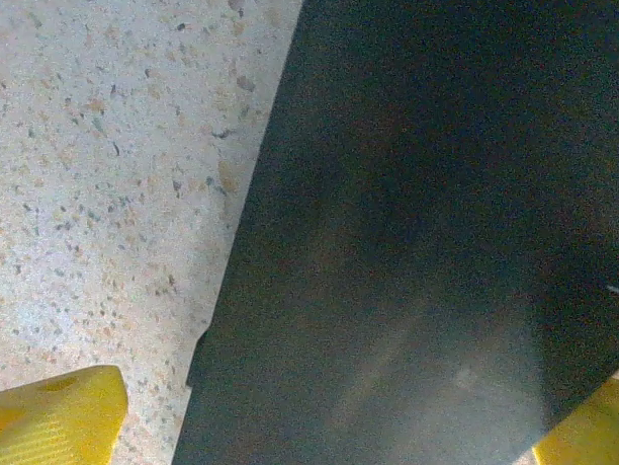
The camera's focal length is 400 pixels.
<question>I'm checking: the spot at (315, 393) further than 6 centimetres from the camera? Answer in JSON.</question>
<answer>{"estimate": true}</answer>
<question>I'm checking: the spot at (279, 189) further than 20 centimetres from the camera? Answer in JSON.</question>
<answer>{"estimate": false}</answer>
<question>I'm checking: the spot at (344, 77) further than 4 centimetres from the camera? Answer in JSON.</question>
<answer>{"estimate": true}</answer>
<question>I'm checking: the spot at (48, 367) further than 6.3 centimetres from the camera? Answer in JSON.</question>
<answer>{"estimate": true}</answer>
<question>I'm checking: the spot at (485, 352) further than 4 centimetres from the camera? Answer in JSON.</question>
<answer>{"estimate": true}</answer>
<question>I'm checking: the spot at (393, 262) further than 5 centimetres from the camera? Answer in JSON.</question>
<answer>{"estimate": true}</answer>
